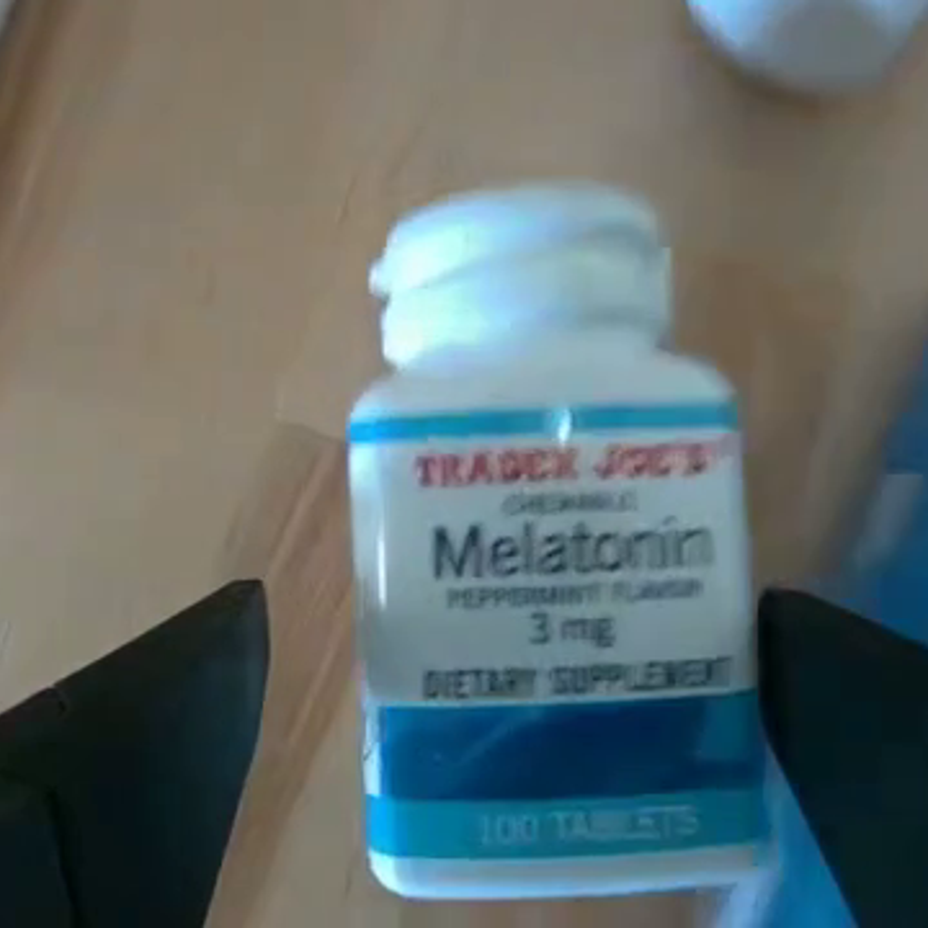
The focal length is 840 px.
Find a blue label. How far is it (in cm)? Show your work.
Location: (712, 815)
Opposite edges: (369, 830), (766, 819)
Span in the image = √((766 - 369)² + (830 - 819)²) = 397 px
Real span ≈ 4.6 cm
Depth = focal length × real span / span in the image = 840 × 4.6 / 397 = 9.7 cm
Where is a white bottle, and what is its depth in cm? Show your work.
Location: (563, 720)
Opposite edges: (356, 549), (745, 532)
Span in the image = √((745 - 356)² + (549 - 532)²) = 389 px
Real span ≈ 4.6 cm
Depth = focal length × real span / span in the image = 840 × 4.6 / 389 = 9.9 cm
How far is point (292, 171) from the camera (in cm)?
14.0
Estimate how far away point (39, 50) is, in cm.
14.2
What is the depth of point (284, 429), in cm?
13.6
